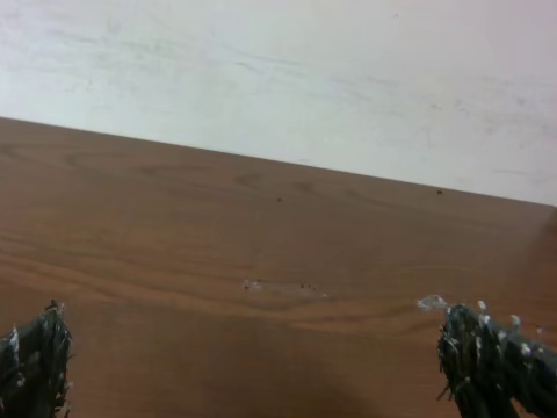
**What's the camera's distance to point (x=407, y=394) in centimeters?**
About 29.0 cm.

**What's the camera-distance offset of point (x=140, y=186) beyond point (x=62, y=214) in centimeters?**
Close to 8.0 cm.

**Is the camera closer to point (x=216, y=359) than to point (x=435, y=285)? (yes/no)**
yes

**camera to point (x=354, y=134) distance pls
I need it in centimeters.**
Around 59.3 cm.

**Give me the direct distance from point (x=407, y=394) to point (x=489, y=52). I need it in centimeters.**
Looks like 48.0 cm.

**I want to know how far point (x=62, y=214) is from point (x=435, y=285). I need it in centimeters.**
About 40.5 cm apart.

